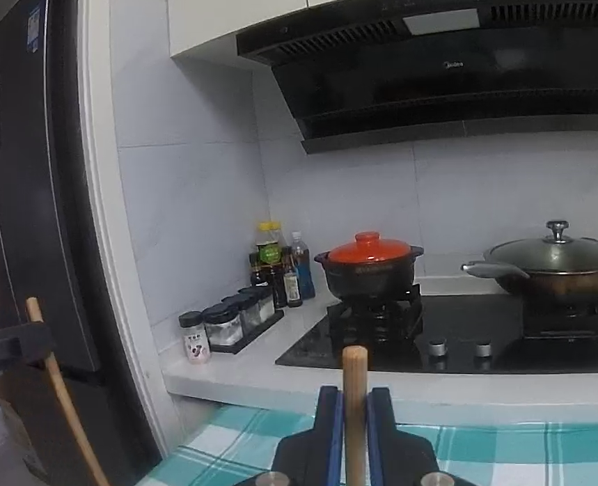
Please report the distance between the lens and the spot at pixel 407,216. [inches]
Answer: The estimated depth of the spot at pixel 407,216 from the camera is 45.6 in.
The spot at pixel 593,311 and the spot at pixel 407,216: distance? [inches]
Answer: The distance from the spot at pixel 593,311 to the spot at pixel 407,216 is 22.9 in.
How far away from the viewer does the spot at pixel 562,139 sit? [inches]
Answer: The range from the camera to the spot at pixel 562,139 is 36.4 in.
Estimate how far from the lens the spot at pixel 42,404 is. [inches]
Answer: From the viewpoint of this photo, the spot at pixel 42,404 is 45.7 in away.
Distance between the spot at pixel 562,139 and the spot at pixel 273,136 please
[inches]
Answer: distance from the spot at pixel 562,139 to the spot at pixel 273,136 is roughly 32.7 in
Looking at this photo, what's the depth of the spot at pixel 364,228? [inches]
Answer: From where the picture was taken, the spot at pixel 364,228 is about 48.0 in away.
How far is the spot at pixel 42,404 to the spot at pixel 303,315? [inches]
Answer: The distance separating the spot at pixel 42,404 and the spot at pixel 303,315 is roughly 36.8 in.
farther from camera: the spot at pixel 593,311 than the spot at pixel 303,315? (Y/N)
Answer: N.
